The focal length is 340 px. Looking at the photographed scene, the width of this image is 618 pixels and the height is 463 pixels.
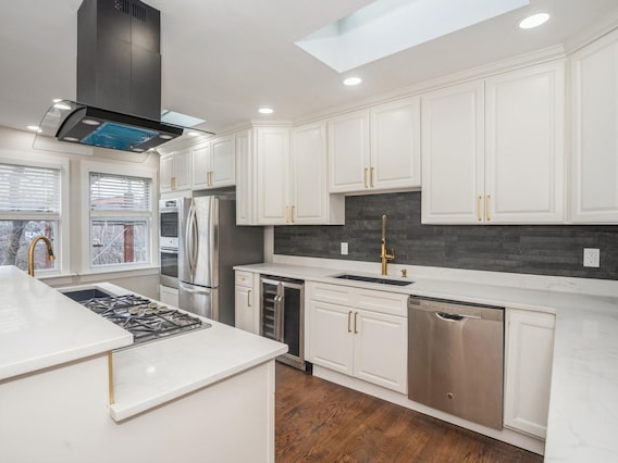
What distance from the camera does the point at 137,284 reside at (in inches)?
173

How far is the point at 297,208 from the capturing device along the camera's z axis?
3445mm

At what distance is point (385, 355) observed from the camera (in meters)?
2.57

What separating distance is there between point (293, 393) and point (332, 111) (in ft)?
8.17

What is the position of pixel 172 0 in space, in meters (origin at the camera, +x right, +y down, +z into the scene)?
(-0.65, -1.10, 1.58)

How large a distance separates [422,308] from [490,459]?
0.91m

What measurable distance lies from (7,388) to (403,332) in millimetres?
2237

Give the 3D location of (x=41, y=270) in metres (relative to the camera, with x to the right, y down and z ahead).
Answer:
(-3.01, 0.44, 3.67)

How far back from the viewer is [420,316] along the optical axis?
237 cm

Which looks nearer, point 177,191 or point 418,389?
point 418,389

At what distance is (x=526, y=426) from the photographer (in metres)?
2.02

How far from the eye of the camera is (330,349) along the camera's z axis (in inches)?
114

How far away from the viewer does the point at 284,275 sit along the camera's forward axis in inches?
126

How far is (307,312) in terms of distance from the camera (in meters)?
3.04

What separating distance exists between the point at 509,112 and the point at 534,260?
104 cm

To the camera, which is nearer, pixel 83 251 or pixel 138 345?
pixel 138 345

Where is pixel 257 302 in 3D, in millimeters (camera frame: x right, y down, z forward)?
(-530, 728, 3416)

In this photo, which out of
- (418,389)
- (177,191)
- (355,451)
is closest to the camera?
(355,451)

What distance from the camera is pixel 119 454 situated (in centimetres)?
95

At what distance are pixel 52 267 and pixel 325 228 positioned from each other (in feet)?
10.3

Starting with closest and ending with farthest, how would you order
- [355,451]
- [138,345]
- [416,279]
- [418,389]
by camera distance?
[138,345]
[355,451]
[418,389]
[416,279]

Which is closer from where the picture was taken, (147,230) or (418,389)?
(418,389)

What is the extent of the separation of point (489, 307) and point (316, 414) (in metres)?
1.39
